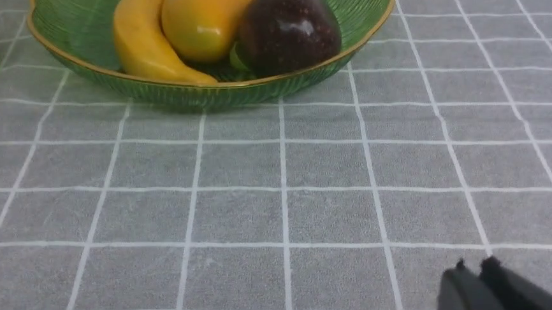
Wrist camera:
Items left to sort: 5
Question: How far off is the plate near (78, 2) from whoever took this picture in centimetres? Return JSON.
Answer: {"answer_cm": 43.4}

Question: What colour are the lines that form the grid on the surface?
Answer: The grid lines are white.

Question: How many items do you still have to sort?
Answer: 5 items

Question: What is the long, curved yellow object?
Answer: A banana

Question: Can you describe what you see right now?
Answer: A gold-rimmed dish holding a banana and other rounded fruit-like items sits on a grid-patterned surface, with a blurry dark shape in the bottom right corner.

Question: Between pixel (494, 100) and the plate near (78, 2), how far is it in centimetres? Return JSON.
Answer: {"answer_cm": 30.4}

